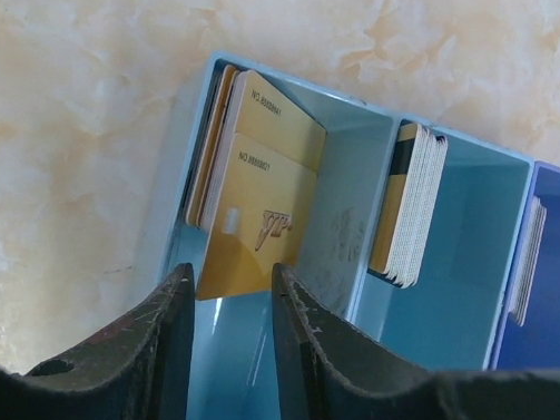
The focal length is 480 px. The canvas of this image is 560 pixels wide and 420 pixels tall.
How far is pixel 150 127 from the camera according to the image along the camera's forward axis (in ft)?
0.71

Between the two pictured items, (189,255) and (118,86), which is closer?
(189,255)

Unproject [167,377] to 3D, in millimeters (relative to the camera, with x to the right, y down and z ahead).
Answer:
(-19, 29, 81)

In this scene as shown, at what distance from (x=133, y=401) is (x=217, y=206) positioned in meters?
0.09

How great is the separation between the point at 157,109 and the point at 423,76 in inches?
5.99

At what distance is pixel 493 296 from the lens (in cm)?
21.4

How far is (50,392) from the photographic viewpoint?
39 millimetres

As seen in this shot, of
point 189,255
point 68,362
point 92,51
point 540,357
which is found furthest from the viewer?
point 540,357

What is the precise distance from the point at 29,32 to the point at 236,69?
0.331ft

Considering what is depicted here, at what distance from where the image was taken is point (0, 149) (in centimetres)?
19.1

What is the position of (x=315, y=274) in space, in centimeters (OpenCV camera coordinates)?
(1.4, 2.7, 20.1)

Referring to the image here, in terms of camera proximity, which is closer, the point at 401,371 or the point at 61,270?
the point at 401,371

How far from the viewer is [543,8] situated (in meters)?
0.31

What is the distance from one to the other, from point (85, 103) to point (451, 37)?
20.6 centimetres

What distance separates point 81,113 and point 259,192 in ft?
0.30

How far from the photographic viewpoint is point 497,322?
0.695ft

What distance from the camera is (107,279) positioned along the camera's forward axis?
0.21m

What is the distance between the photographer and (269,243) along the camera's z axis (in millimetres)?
184

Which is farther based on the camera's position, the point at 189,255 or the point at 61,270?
the point at 61,270

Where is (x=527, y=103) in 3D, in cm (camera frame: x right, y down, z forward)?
(15.4, -6.7, 31.1)

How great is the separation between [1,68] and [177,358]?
0.16 m

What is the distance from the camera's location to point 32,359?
0.20 meters

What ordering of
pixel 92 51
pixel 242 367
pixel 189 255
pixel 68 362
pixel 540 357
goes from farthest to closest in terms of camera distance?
pixel 540 357 > pixel 242 367 > pixel 92 51 > pixel 189 255 > pixel 68 362
